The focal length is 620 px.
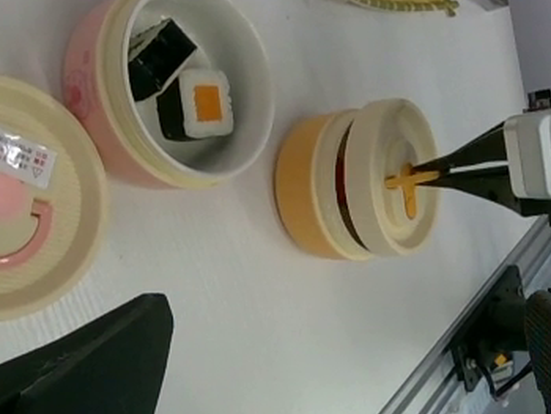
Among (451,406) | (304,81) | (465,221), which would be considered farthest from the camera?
(465,221)

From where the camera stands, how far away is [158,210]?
38.6 cm

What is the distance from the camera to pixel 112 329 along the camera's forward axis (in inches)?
4.74

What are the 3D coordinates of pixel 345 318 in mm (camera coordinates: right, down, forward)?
(60, 95, 519)

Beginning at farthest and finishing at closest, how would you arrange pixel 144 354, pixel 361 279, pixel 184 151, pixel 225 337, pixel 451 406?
pixel 451 406, pixel 361 279, pixel 225 337, pixel 184 151, pixel 144 354

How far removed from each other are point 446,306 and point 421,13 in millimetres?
314

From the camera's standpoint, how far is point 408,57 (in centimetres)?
61.4

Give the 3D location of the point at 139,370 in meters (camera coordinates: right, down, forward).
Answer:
(-0.028, 0.034, 0.131)

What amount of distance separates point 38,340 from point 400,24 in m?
0.448

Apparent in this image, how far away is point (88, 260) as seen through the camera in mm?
330

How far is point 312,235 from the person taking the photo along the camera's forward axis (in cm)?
45.1

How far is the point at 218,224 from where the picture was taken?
42.0 centimetres

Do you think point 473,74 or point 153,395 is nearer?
point 153,395

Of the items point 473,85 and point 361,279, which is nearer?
point 361,279

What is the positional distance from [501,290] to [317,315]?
34.9cm

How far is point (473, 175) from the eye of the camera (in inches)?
15.47

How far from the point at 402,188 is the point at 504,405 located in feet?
1.510

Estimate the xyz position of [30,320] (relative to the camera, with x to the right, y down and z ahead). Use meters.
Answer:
(-0.124, 0.058, 0.324)

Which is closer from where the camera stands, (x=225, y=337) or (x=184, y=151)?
(x=184, y=151)

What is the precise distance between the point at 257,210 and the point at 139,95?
15.0 centimetres

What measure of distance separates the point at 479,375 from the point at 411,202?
34.2 cm

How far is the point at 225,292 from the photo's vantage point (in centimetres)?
42.3

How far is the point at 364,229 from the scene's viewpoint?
0.427 m
